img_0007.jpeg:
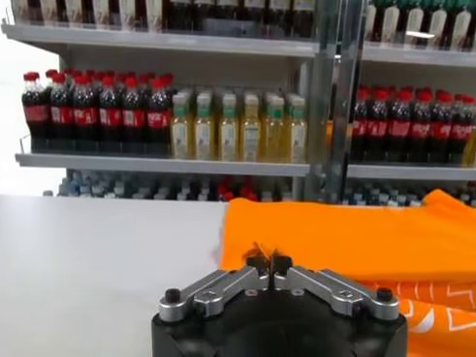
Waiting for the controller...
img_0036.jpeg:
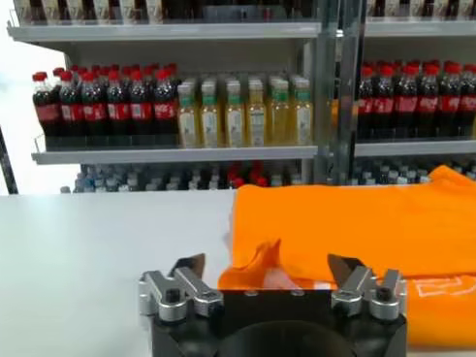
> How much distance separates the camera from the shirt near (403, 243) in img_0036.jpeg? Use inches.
13.4 inches.
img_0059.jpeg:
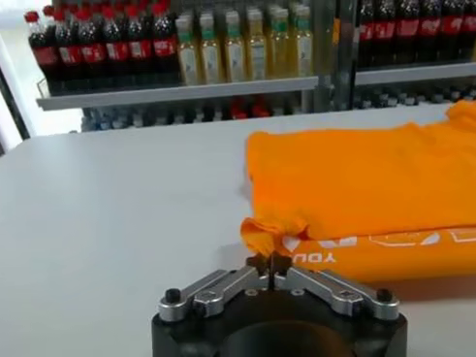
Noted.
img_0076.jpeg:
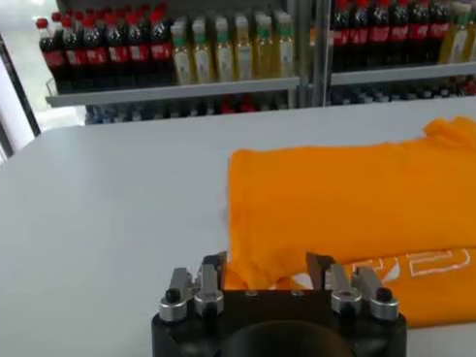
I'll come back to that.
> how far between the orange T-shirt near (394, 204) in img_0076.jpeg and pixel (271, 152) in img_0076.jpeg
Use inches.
7.8 inches.
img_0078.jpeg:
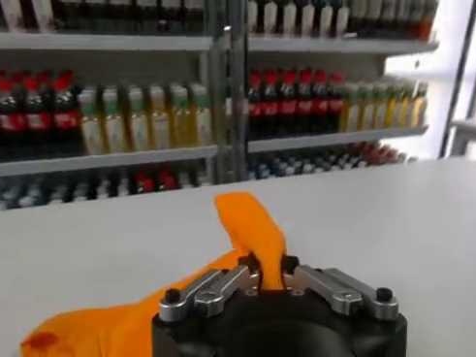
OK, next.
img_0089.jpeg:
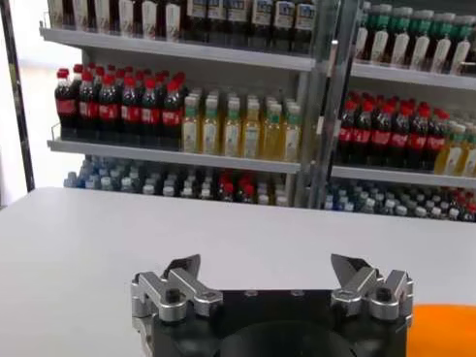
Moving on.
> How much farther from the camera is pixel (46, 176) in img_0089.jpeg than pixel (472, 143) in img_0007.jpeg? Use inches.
32.5 inches.
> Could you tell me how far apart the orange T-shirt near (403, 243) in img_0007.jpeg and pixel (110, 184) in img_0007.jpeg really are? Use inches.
39.5 inches.
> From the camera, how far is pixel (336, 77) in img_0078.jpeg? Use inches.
49.5 inches.
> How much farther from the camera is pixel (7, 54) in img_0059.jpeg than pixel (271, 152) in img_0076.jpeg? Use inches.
41.5 inches.
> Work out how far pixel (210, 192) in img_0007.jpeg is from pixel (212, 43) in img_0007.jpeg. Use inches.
19.5 inches.
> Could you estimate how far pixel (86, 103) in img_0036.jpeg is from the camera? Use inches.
38.1 inches.
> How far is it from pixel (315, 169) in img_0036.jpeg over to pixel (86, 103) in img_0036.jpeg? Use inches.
28.9 inches.
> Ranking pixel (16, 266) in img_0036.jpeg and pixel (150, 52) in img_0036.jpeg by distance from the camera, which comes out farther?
Pixel (150, 52) in img_0036.jpeg.
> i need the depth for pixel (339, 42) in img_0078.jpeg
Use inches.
46.7 inches.
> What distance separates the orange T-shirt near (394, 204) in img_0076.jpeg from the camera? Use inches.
14.6 inches.
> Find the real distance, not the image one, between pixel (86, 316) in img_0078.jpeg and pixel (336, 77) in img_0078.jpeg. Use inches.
47.8 inches.
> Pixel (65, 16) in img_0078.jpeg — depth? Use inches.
37.3 inches.
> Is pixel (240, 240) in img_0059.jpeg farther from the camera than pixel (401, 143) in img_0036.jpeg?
No.
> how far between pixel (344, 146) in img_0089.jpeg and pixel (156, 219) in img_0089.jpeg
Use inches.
32.7 inches.
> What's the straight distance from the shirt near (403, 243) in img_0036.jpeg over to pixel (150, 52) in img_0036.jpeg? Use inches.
46.0 inches.
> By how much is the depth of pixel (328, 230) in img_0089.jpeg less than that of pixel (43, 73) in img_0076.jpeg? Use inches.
44.3 inches.
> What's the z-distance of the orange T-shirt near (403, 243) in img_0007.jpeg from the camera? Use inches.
14.5 inches.
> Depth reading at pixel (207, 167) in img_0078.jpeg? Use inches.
54.4 inches.
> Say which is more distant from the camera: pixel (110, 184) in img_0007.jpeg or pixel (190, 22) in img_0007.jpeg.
Pixel (110, 184) in img_0007.jpeg.
